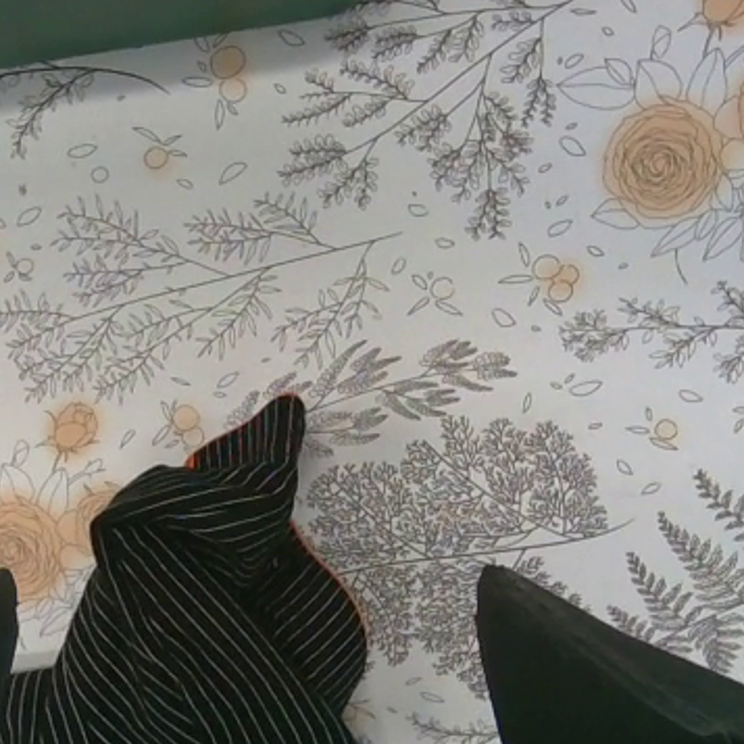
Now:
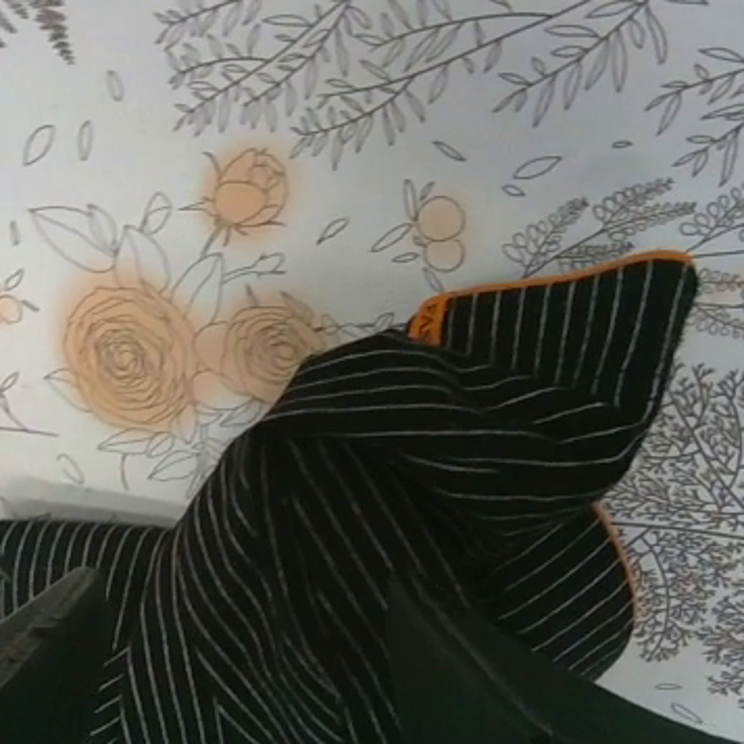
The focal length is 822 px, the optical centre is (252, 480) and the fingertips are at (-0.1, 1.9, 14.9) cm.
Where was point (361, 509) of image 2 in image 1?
[164, 564]
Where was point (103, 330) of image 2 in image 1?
out of view
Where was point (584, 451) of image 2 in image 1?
[265, 488]
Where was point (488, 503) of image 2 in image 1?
[225, 530]
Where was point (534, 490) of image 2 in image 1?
[246, 516]
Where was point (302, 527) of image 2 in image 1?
[133, 580]
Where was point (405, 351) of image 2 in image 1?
[170, 469]
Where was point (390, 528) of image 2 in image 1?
[184, 573]
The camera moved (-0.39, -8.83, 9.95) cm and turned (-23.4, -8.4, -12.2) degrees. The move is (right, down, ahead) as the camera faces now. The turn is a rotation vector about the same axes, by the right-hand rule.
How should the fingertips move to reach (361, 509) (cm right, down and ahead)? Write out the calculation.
Same point in image 1: (164, 564)
Lens distortion: small
Corrected for the turn = (164, 564) rotated by (23.4, 8.4, 12.2) degrees = (305, 214)
Disparity in y = 214 - 509 = -295 px
Pixels from centre = 214 - 480 = -266 px
Depth = (focal length · move down - pixels from centre · move ahead) / disparity = (822 · (-8.83) - (-266) · 9.95) / (-295) = (-7258.26 - (-2646.7)) / (-295) = -4611.56 / (-295) = 15.6 cm
Right of the camera = (x - centre x) · depth / focal length = (361 - 252) · 15.6 / 822 = 2.1 cm
Down from the camera = (y - centre y) · depth / focal length = (509 - 480) · 15.6 / 822 = 0.6 cm
Offset = (right, down, depth) - fingertips = (2.1, 0.6, 15.6) - (-0.1, 1.9, 14.9) = (2.2, -1.3, 0.7) cm
Is that point where the fingertips would close? maybe
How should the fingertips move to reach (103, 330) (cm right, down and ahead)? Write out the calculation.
Same point in image 1: out of view, so can't triangulate
Estimated depth ≈ 21.9 cm
Right of the camera = (x - centre x) · depth / focal length = (103 - 252) · 21.9 / 822 = -4.0 cm
Down from the camera = (y - centre y) · depth / focal length = (330 - 480) · 21.9 / 822 = -4.0 cm
Offset = (right, down, depth) - fingertips = (-4.0, -4.0, 21.9) - (-0.1, 1.9, 14.9) = (-3.9, -5.9, 7.0) cm
Is that point where the fingertips would close? no
